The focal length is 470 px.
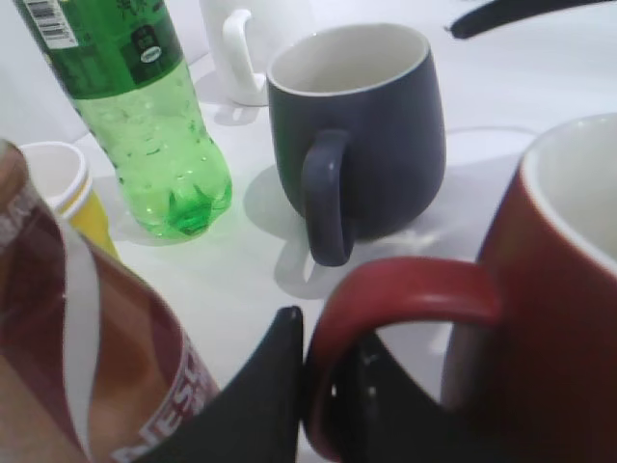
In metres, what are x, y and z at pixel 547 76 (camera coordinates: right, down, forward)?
(0.170, -0.099, 0.341)

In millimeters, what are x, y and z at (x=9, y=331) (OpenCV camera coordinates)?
(-60, 23, 96)

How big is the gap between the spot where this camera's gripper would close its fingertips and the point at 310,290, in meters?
0.110

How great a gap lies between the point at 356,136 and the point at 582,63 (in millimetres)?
241

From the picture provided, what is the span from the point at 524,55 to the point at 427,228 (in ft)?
0.687

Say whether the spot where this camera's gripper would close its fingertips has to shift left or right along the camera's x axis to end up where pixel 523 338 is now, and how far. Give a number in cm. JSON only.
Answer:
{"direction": "right", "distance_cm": 3.5}

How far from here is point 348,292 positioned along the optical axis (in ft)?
0.301

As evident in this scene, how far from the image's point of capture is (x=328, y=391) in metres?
0.096

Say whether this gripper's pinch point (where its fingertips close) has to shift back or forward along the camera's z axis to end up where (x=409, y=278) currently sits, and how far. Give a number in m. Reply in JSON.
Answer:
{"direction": "back", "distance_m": 0.030}

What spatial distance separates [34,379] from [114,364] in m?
0.017

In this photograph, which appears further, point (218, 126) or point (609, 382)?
point (218, 126)

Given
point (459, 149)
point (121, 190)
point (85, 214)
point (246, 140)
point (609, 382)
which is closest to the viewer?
point (609, 382)

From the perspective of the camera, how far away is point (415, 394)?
8.0cm

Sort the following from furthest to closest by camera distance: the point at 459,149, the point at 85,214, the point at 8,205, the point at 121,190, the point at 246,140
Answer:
the point at 246,140, the point at 459,149, the point at 121,190, the point at 85,214, the point at 8,205

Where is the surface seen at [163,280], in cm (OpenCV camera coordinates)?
(-7.8, 3.5, 25.6)

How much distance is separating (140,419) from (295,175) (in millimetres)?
136

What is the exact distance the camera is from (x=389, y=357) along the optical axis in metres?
0.092

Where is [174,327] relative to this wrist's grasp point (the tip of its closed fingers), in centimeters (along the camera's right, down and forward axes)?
(-4.1, -0.3, 1.6)

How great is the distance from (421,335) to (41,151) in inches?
7.21

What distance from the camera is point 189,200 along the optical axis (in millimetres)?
266

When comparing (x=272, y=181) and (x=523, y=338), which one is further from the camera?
(x=272, y=181)

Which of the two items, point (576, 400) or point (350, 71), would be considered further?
point (350, 71)

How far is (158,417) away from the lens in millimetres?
124

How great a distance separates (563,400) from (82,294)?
0.098 meters

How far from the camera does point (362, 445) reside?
0.071 metres

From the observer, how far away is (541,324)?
0.081 metres

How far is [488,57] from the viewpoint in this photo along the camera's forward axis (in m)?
0.380
